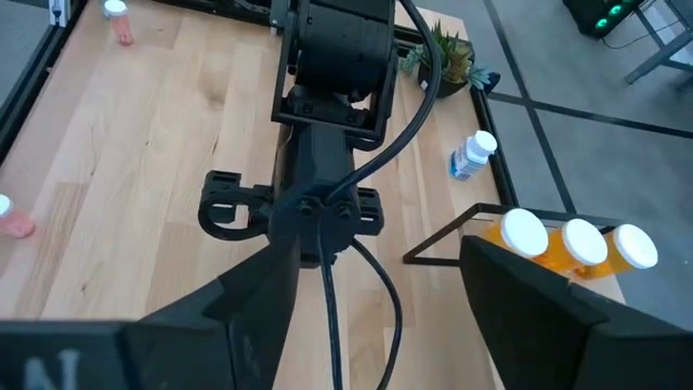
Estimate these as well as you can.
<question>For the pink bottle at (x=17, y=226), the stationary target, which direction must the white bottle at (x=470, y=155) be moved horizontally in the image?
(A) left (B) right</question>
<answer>(A)</answer>
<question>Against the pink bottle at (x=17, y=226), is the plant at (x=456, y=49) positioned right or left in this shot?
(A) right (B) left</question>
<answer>(A)</answer>
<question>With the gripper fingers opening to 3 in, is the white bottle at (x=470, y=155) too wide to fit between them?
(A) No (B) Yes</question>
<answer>(A)</answer>
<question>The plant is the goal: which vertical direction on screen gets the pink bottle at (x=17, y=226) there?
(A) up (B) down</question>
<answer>(A)</answer>
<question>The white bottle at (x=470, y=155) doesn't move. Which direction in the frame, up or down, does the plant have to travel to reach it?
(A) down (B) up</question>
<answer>(A)</answer>
